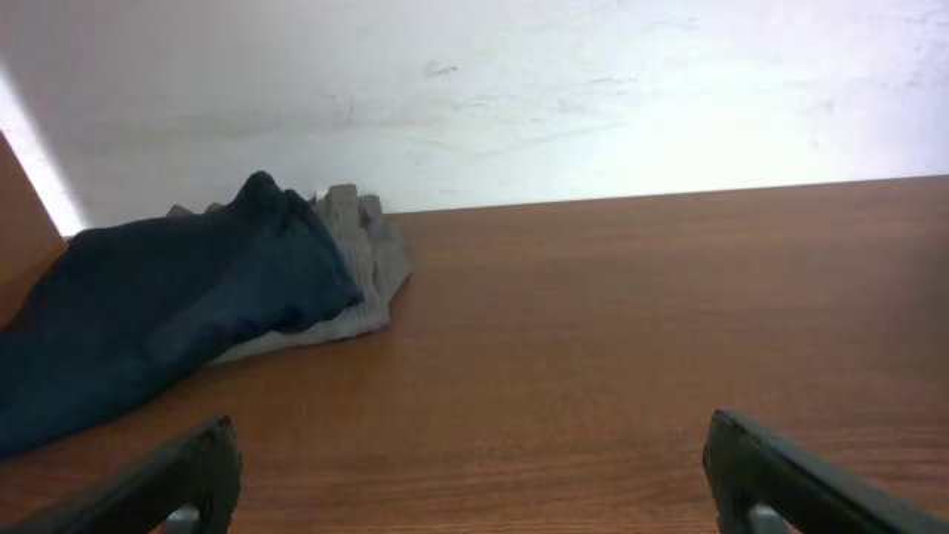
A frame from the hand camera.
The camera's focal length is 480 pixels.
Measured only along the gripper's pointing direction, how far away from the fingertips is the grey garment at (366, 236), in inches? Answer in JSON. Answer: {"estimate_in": 15.7}
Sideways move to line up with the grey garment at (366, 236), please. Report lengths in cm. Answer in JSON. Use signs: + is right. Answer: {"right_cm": -11.5}
